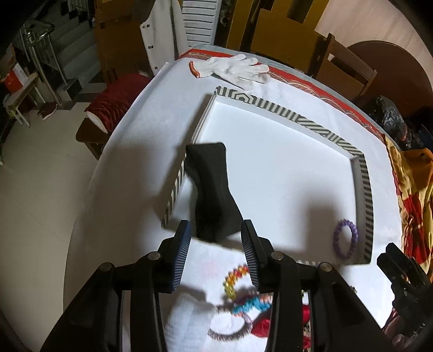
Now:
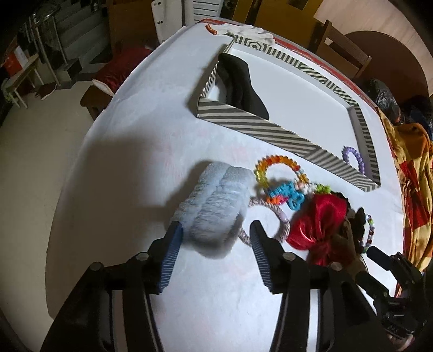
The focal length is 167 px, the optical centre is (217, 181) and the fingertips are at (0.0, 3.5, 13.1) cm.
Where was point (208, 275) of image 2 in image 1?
out of view
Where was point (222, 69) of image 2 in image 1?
[191, 170]
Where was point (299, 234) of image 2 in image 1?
[260, 331]
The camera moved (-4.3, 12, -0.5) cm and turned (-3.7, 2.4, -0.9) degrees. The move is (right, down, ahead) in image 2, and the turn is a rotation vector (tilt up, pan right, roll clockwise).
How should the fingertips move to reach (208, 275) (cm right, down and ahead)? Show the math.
Match in image 1: out of view, so can't triangulate
Estimated depth ≈ 13.9 cm
Right of the camera ≈ -0.8 cm
Down from the camera ≈ 8.8 cm
Offset = (right, down, depth) − fingertips = (-0.8, 8.8, 13.9) − (0.0, 3.5, 13.1) = (-0.8, 5.3, 0.8) cm
Is that point where the fingertips would close? no
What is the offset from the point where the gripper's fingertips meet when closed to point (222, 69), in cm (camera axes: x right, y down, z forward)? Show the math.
Match in image 1: (191, 170)
Lens distortion: too large to triangulate
Estimated depth ≈ 18.1 cm
Right of the camera ≈ 0.7 cm
Down from the camera ≈ -14.6 cm
Offset = (right, down, depth) − fingertips = (0.7, -14.6, 18.1) − (0.0, 3.5, 13.1) = (0.7, -18.1, 5.0) cm
Is that point where the fingertips would close? no
